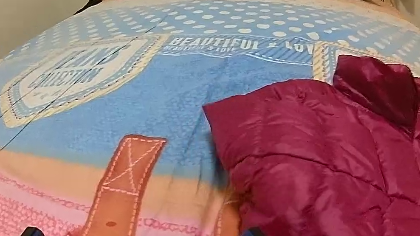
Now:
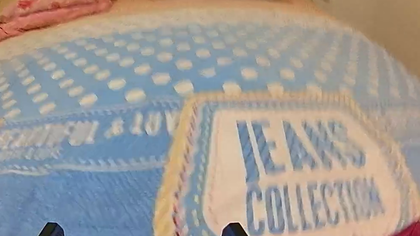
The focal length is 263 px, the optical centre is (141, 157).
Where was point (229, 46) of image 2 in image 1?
[337, 21]
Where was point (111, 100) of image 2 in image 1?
[262, 33]
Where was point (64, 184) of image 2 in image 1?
[247, 62]
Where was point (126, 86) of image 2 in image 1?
[270, 28]
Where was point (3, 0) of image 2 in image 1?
out of view
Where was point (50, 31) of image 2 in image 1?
out of view
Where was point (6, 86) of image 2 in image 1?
[158, 19]
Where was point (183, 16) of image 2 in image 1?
out of view
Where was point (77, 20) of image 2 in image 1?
out of view
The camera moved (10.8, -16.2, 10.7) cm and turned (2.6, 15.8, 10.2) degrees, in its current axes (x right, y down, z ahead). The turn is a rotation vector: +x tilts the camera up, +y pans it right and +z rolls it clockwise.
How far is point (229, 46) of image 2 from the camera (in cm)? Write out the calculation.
Match in image 1: (337, 21)
Lens distortion: too large to triangulate
Depth by eye ≈ 46.9 cm
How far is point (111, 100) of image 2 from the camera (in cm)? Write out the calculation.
Match in image 1: (262, 33)
Lens distortion: too large to triangulate
Depth by eye ≈ 36.9 cm
